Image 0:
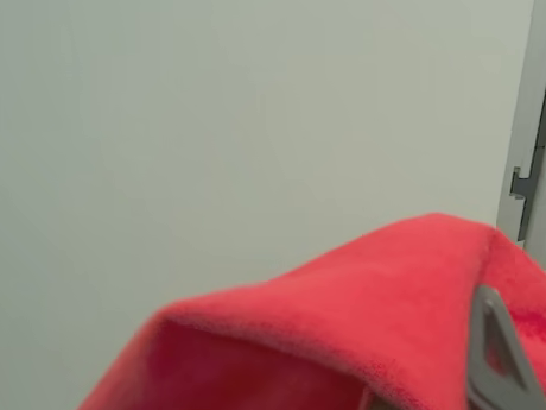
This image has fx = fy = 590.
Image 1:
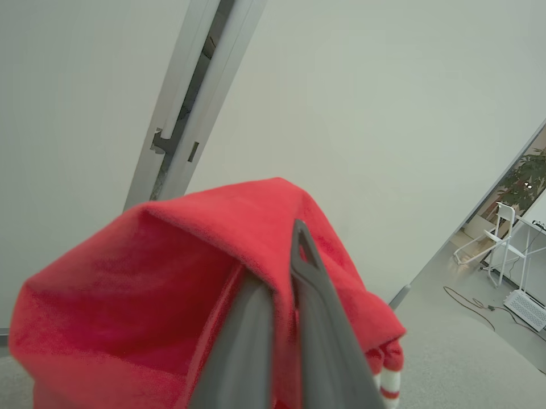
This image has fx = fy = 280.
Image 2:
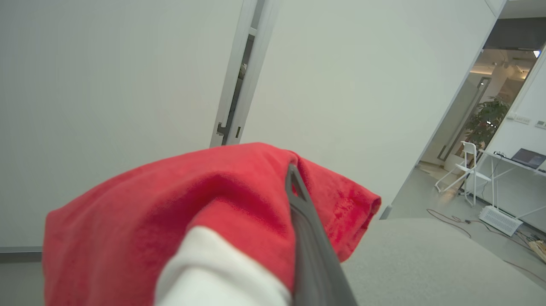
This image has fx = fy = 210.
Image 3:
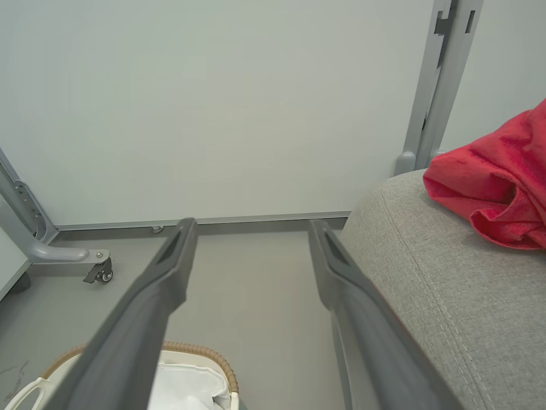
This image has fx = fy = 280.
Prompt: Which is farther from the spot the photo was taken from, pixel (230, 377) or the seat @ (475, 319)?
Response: pixel (230, 377)

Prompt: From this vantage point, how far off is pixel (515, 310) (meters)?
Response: 0.21

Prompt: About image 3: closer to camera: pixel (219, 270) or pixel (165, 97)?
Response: pixel (165, 97)

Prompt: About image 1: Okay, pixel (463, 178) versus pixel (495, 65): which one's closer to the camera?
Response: pixel (495, 65)

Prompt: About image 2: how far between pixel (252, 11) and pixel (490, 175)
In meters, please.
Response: 3.85

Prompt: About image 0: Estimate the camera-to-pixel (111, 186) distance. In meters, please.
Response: 0.67

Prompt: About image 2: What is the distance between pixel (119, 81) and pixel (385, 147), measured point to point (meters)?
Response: 1.00

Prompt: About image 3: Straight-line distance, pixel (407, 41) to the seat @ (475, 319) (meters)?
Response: 0.50

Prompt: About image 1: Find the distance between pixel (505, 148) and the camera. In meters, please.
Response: 0.85

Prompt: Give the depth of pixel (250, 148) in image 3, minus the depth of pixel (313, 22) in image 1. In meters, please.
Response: 0.22

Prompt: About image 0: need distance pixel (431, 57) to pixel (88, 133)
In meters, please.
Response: 0.36

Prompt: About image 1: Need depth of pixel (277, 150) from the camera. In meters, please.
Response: 0.51

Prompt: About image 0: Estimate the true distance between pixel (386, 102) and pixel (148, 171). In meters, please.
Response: 0.26

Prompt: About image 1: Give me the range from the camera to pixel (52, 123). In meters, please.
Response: 0.35

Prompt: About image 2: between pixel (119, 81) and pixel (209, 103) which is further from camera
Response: pixel (209, 103)

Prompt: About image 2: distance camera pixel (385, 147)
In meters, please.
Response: 0.94

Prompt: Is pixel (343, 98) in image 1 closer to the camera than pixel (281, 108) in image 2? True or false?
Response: true

